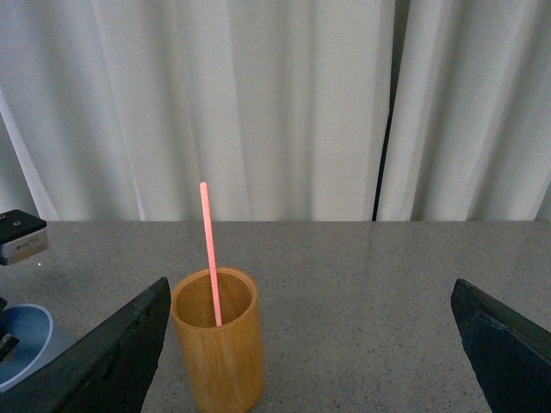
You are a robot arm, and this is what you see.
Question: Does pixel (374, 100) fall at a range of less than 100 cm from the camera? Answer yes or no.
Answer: Yes.

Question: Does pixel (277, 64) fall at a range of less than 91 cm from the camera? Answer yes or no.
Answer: Yes.

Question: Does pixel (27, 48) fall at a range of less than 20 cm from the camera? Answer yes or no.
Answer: No.

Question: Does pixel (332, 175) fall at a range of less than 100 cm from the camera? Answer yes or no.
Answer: Yes.

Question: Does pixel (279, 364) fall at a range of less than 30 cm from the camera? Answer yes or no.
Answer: No.

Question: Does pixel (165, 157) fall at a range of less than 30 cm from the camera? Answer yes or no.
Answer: No.

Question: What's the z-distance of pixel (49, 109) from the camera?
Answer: 56.4 cm.

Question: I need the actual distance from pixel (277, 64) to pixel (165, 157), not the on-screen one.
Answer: 24.9 cm.

